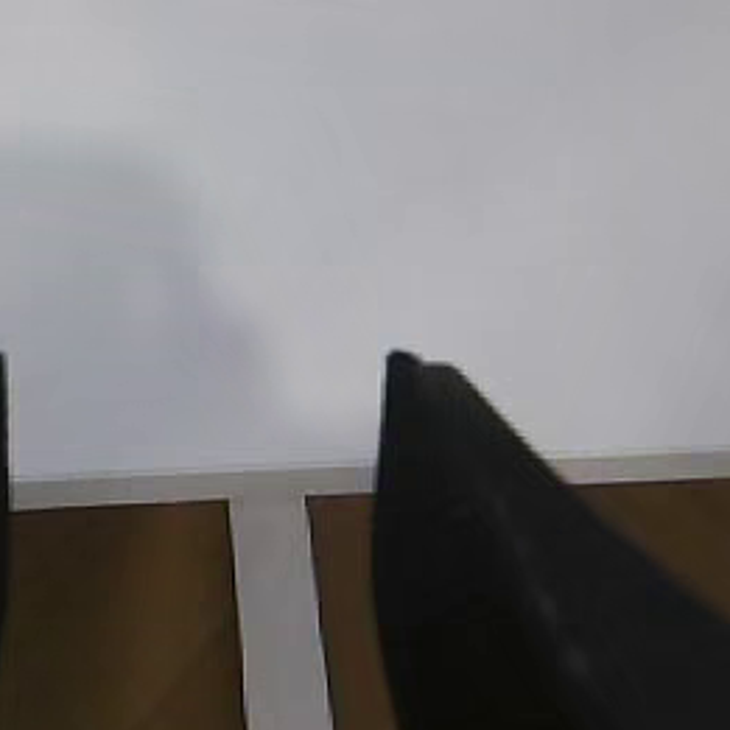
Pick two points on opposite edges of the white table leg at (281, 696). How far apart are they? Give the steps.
Real size ≈ 6.2 cm
Endpoints: (244, 699), (325, 693)
Size in the image = √((325 - 244)² + (699 - 693)²) = 81 px
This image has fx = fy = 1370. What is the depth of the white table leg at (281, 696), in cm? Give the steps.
Distance from the camera = focal length × real size / size in the image = 1370 × 6.2 / 81 = 104.9 cm
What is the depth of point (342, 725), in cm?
104.5
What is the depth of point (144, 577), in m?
1.090
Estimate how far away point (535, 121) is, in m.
0.398
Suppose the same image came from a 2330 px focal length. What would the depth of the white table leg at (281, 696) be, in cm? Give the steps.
Distance from the camera = focal length × real size / size in the image = 2330 × 6.2 / 81 = 178.3 cm
